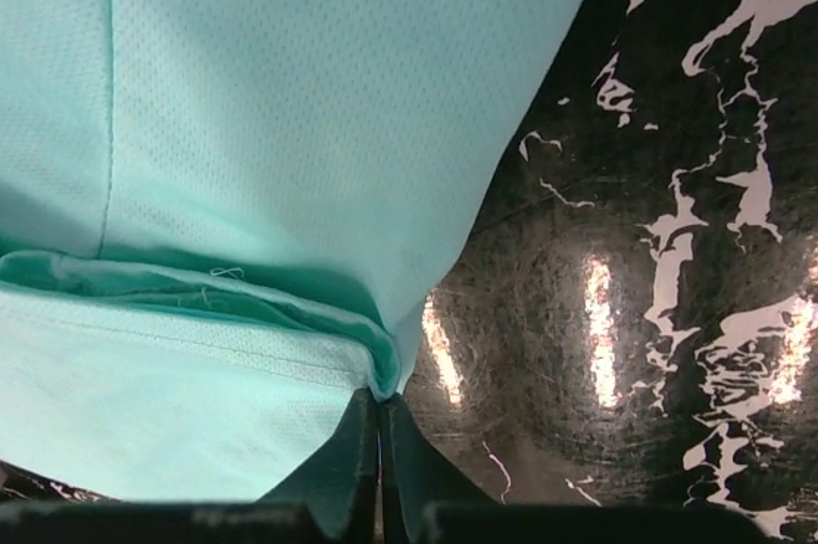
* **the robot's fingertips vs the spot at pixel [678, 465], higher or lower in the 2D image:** higher
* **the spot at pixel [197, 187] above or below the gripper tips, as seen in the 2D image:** above
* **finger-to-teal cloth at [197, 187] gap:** 6.8 cm
